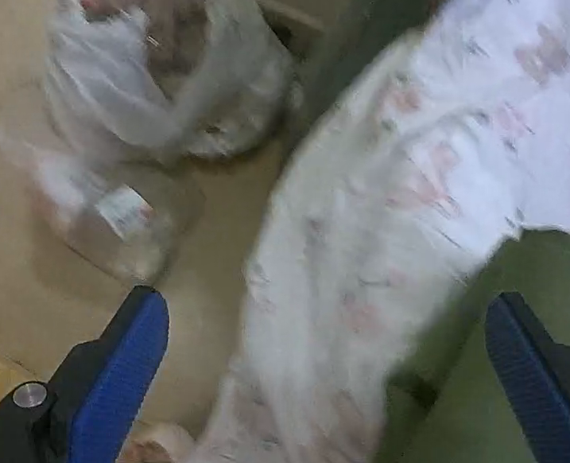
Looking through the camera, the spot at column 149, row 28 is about 59.4 centimetres away.
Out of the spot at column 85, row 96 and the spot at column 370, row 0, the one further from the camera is the spot at column 85, row 96.
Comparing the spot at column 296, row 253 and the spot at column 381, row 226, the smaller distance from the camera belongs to the spot at column 381, row 226.
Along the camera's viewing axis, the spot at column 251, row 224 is 73.2 centimetres out.
